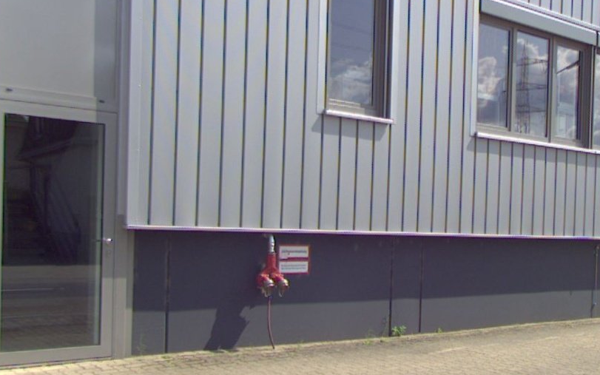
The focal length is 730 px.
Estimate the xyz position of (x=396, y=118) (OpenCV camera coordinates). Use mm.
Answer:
(1164, -791, 8835)

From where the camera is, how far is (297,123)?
799cm

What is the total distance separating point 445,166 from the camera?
928cm

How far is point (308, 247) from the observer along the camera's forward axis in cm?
829

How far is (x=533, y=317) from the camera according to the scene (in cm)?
1050

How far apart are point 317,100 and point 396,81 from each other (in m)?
1.22

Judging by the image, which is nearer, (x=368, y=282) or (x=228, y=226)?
(x=228, y=226)

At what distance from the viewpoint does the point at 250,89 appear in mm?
7688

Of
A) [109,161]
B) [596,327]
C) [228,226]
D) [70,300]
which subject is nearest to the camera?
[109,161]

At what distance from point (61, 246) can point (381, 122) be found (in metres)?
4.15

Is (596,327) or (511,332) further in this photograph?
(596,327)

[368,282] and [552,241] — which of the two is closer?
[368,282]

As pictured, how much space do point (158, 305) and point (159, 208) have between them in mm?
947

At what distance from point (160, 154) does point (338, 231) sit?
2228 mm

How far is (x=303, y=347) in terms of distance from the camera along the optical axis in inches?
318

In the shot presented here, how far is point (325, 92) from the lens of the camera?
8.19 metres

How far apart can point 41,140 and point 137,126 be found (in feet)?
14.1

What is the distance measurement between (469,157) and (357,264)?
7.06 ft

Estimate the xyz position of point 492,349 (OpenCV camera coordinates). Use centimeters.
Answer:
(222, 180, 830)

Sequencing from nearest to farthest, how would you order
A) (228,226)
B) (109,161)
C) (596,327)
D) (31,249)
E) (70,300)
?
1. (109,161)
2. (228,226)
3. (70,300)
4. (31,249)
5. (596,327)

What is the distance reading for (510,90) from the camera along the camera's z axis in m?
12.6

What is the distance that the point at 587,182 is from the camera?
11.0 meters

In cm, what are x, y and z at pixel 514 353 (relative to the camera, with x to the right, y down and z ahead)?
(242, 180, 809)
